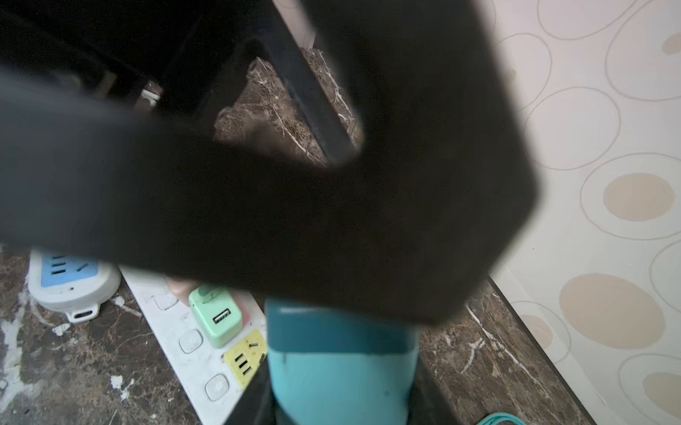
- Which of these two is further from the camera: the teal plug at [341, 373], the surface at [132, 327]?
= surface at [132, 327]
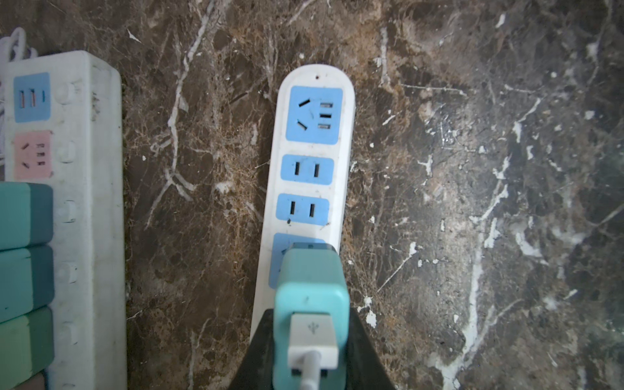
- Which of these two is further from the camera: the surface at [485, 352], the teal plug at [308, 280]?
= surface at [485, 352]
